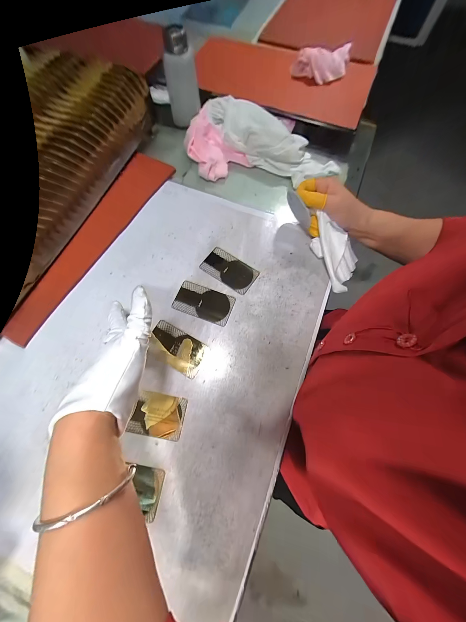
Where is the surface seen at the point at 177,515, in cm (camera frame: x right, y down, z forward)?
(-6.1, 22.4, 23.4)

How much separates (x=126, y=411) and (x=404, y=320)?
9.20 inches

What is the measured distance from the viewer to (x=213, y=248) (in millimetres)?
351

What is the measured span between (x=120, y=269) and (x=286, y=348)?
283 millimetres

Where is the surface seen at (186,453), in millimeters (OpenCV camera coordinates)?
(-55, 170, 255)

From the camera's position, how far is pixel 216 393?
0.907ft

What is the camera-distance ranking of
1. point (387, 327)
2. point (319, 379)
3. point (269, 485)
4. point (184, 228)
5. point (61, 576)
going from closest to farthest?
point (61, 576), point (387, 327), point (319, 379), point (269, 485), point (184, 228)

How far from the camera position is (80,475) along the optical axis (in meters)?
0.141

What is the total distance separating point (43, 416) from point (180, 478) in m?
0.189

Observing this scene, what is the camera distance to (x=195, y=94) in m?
0.424

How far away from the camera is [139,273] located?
1.102ft

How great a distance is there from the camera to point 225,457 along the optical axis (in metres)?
0.254

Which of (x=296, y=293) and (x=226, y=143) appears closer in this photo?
(x=296, y=293)

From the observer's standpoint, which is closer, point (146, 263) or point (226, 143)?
point (146, 263)

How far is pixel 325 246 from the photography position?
329 mm

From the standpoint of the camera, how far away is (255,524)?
233 mm

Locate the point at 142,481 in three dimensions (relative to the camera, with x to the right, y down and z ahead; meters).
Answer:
(-0.104, 0.195, 0.244)

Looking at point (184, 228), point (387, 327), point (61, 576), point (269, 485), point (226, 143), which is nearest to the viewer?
point (61, 576)

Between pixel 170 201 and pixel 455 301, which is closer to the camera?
pixel 455 301

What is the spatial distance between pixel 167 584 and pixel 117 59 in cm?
80.2

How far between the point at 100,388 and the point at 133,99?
48.0 cm

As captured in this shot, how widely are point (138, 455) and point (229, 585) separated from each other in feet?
0.510

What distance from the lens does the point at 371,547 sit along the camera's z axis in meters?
0.115
